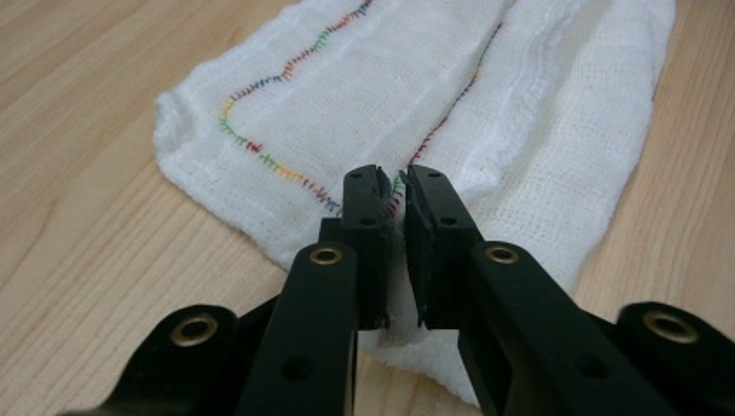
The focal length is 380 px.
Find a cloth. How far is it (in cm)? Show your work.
Position in the image: (493, 91)
Edges: (156, 144), (640, 144)
Apparent span = 640 - 156 = 484 px
True span ≈ 18.4 cm
Distance = focal length · true span / apparent span = 380 · 18.4 / 484 = 14.4 cm
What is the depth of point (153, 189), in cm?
14.7
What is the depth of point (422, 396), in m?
0.106
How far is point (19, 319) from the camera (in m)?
0.124
